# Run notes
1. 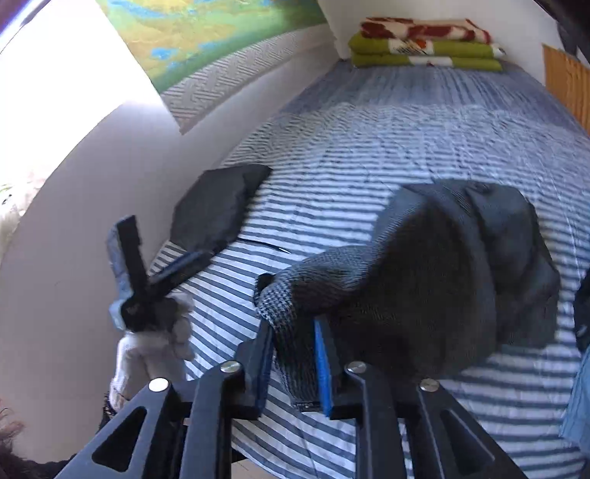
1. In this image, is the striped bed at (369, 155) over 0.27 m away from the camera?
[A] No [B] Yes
[B]
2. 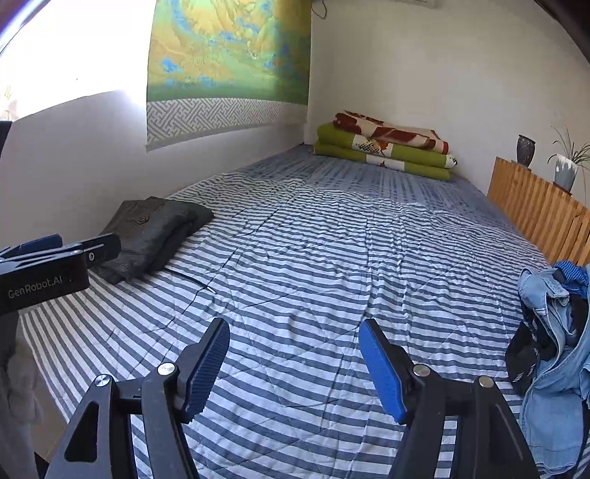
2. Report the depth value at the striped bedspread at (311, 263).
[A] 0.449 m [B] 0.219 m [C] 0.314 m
[A]
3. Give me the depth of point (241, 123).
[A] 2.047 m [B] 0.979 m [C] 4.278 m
[B]
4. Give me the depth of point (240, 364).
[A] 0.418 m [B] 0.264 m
[B]
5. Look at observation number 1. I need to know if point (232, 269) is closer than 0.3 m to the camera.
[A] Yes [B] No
[B]
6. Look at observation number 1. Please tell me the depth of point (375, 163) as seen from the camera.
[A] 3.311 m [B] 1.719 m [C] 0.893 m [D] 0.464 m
[D]
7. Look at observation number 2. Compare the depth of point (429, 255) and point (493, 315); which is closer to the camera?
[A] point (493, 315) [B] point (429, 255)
[A]
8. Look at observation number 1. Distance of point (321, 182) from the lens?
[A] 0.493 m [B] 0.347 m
[A]
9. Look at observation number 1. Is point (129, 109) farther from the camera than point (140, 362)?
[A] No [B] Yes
[B]
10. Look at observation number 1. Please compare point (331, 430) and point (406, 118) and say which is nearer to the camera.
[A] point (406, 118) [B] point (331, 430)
[B]
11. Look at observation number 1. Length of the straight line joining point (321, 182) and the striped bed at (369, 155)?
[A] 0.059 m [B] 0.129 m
[B]
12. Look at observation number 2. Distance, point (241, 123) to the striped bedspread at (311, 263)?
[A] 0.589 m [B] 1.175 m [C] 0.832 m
[C]
